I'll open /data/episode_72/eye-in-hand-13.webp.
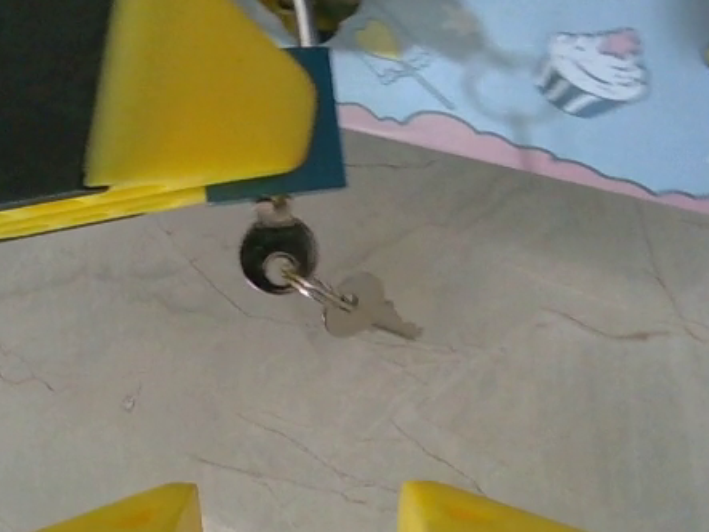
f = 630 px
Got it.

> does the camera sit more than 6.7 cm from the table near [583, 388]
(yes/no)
Yes
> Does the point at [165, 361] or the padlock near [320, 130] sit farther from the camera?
The point at [165, 361]
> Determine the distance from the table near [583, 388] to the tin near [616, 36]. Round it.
Around 9 cm
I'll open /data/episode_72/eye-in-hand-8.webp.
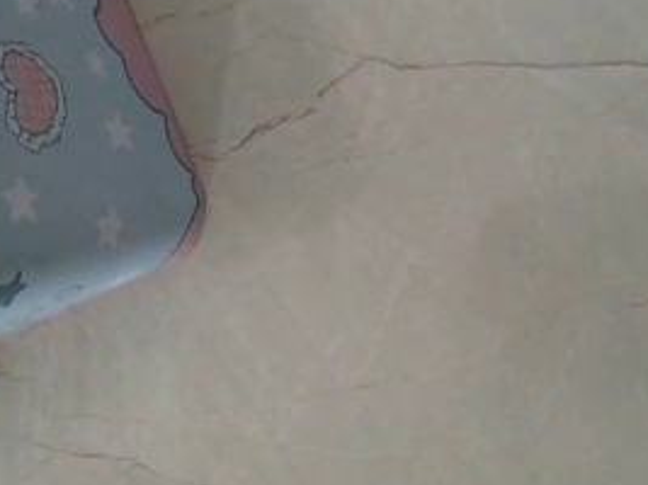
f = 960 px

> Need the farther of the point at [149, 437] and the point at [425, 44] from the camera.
The point at [149, 437]
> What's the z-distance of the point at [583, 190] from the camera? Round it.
Around 15 cm
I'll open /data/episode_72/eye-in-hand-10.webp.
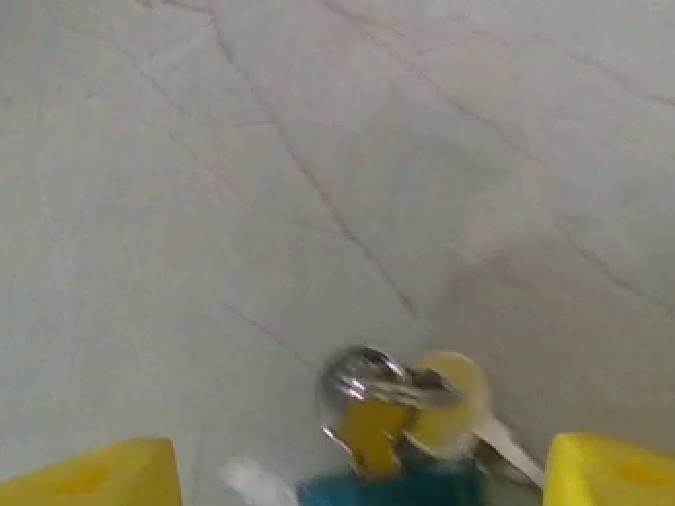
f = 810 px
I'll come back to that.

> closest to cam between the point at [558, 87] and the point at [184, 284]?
The point at [558, 87]
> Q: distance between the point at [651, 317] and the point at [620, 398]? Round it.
Around 1 cm
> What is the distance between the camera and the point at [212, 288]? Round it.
Around 13 cm
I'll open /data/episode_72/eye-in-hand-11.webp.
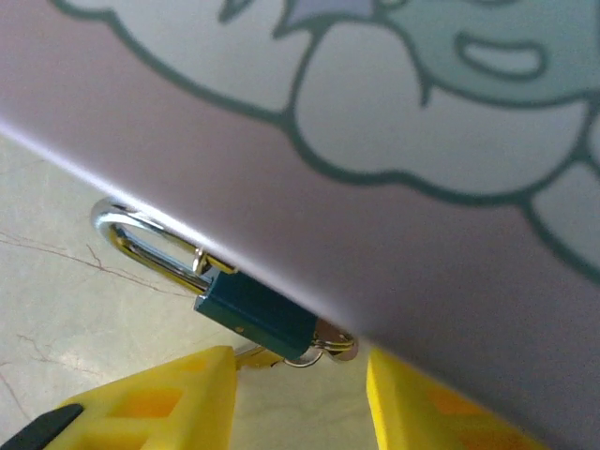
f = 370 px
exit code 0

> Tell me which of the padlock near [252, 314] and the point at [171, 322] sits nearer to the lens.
The padlock near [252, 314]
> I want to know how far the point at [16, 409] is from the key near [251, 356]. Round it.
Around 7 cm
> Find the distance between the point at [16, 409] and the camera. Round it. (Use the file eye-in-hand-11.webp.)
Around 10 cm
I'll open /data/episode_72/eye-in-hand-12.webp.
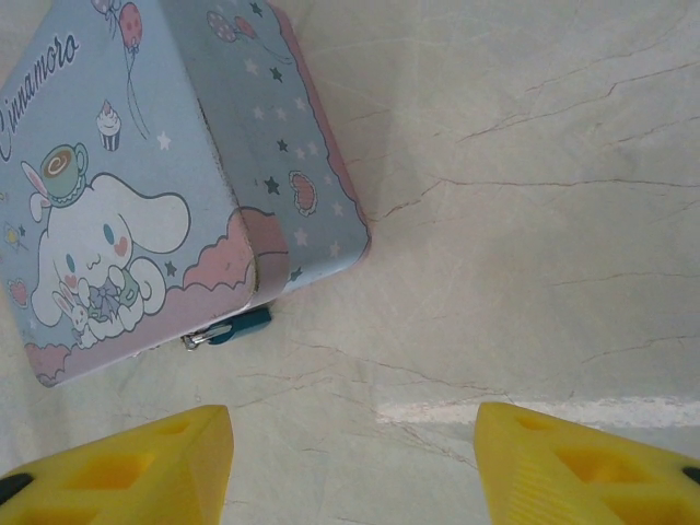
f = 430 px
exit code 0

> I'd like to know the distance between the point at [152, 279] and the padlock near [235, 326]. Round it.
Around 6 cm
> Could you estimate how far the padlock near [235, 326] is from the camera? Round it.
Around 21 cm
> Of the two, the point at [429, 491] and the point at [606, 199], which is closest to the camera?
The point at [606, 199]
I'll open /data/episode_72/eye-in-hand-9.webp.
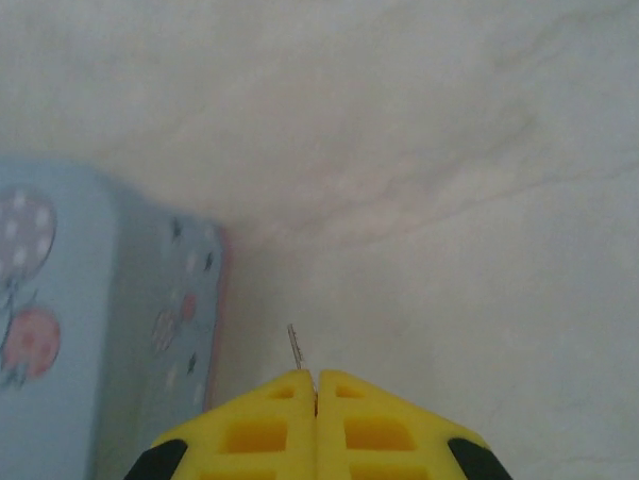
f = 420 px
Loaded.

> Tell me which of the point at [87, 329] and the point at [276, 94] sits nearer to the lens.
The point at [87, 329]
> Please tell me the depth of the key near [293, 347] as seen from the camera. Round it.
Around 14 cm
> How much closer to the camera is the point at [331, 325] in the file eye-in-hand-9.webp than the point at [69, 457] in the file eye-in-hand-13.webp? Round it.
7 cm
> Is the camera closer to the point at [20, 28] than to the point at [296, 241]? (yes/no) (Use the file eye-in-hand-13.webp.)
Yes
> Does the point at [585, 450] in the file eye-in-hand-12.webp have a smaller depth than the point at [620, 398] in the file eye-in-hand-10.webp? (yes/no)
Yes
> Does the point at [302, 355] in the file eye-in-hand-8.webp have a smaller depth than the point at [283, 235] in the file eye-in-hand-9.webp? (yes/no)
No
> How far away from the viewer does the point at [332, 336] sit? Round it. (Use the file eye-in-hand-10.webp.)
Around 12 cm
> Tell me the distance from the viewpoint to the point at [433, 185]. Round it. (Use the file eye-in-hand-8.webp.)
Around 16 cm
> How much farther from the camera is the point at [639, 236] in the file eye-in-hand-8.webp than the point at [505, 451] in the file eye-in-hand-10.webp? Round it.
4 cm
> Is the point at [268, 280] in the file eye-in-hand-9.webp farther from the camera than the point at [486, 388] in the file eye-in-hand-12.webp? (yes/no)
No
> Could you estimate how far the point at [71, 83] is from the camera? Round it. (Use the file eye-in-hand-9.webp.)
Around 16 cm
